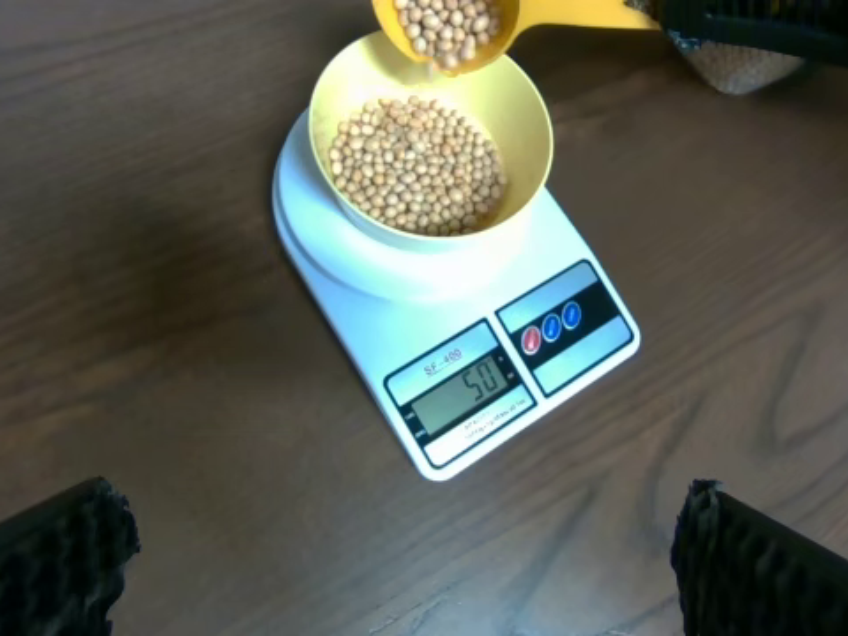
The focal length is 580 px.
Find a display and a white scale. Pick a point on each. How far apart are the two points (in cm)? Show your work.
Display: at (477, 382), depth ≈ 30.8 cm
White scale: at (477, 341), depth ≈ 31.2 cm
Difference across the image ≈ 2.2 cm
Depth difference = 31.2 - 30.8 = 0.4 cm
Straight-line distance = sqrt(difference across the image^2 + depth difference^2) = sqrt(2.2^2 + 0.4^2) = 2.2 cm
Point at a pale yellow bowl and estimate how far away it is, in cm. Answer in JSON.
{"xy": [371, 73], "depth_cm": 29.9}
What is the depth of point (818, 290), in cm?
37.5
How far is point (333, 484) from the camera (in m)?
0.302
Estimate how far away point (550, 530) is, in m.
0.309
